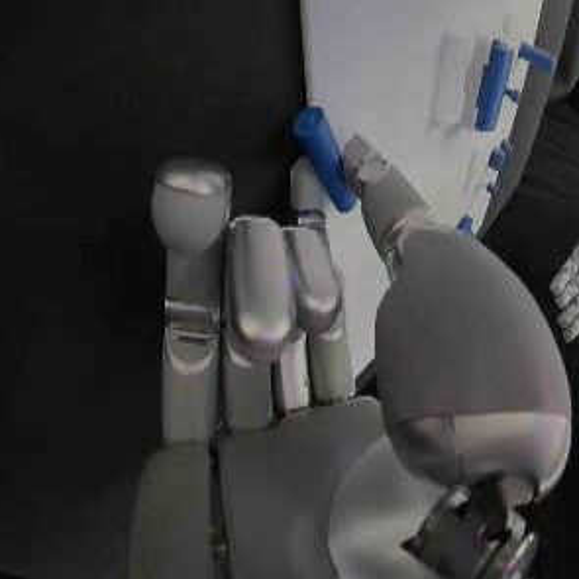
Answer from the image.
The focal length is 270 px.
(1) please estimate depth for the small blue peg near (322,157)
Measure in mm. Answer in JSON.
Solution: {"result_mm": 115}
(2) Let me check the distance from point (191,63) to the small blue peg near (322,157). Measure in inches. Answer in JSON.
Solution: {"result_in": 2.6}
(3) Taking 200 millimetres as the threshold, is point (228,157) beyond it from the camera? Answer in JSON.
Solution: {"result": false}
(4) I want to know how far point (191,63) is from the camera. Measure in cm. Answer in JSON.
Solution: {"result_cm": 8.0}
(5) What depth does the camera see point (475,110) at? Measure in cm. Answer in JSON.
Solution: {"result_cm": 18.4}
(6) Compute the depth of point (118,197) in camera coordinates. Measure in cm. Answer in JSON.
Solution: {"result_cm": 9.3}
